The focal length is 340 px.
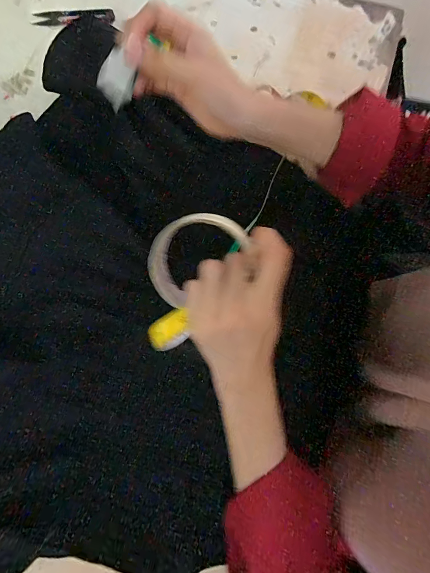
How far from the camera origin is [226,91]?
278mm

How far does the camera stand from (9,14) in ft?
1.393

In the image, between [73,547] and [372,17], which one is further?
[372,17]

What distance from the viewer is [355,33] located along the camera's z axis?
0.427 meters

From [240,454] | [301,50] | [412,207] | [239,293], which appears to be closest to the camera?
[239,293]

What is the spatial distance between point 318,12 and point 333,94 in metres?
0.128

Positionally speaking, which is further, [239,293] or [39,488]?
[39,488]

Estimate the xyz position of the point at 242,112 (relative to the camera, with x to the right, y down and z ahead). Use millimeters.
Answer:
(26, -164, 293)

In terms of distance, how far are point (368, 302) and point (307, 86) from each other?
0.291 metres

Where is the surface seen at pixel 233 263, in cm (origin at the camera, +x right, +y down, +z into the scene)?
(1.5, -2.1, 26.9)

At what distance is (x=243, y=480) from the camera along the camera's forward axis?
0.301 metres

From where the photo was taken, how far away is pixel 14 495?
315 mm

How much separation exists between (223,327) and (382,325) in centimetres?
17.7

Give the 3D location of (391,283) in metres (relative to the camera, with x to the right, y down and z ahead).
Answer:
(0.176, -0.008, 0.345)

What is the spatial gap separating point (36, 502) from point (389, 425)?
12.40 inches

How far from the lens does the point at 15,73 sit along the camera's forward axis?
40.8 centimetres

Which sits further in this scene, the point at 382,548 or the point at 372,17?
the point at 372,17

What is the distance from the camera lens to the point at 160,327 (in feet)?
0.973

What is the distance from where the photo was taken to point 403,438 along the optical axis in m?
0.312

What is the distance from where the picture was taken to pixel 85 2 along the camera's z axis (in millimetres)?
429

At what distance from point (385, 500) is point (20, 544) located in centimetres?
29.5

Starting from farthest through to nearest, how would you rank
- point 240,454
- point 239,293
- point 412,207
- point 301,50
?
point 301,50 → point 412,207 → point 240,454 → point 239,293

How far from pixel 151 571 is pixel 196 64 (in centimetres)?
42.9
